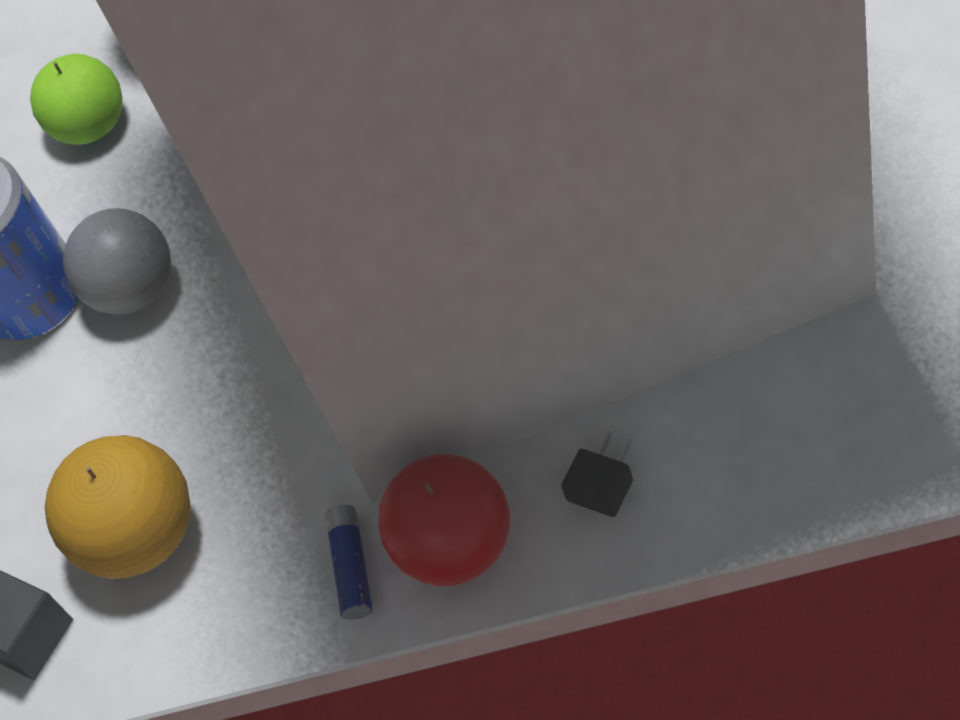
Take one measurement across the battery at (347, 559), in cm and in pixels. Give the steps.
True size ~ 6.8 cm
Endpoints: (339, 505), (357, 618)
Size in the image = sqrt((357 - 339)**2 + (618 - 505)**2) = 114 px
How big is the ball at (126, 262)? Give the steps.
True size ~ 6.5 cm
Endpoints: (64, 250), (169, 271)
Size in the image = sqrt((169 - 64)**2 + (271 - 250)**2) = 107 px
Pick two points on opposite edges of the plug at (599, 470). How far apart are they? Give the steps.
True size ~ 3.4 cm
Endpoints: (575, 458), (630, 485)
Size in the image = sqrt((630 - 575)**2 + (485 - 458)**2) = 61 px
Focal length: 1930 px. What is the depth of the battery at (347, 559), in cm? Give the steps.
Depth = focal length * true size / size in the image = 1930 * 6.8 / 114 = 115.1 cm
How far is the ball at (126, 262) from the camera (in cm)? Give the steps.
Depth = focal length * true size / size in the image = 1930 * 6.5 / 107 = 117.2 cm
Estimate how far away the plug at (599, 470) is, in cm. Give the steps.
Depth = focal length * true size / size in the image = 1930 * 3.4 / 61 = 107.6 cm
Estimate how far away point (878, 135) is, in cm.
118.8
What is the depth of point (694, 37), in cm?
89.2
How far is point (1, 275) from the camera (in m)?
1.174
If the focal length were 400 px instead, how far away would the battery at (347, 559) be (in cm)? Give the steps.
Depth = focal length * true size / size in the image = 400 * 6.8 / 114 = 23.9 cm
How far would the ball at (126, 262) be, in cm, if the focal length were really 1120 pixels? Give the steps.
Depth = focal length * true size / size in the image = 1120 * 6.5 / 107 = 68.0 cm
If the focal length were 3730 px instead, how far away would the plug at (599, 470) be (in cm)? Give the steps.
Depth = focal length * true size / size in the image = 3730 * 3.4 / 61 = 207.9 cm
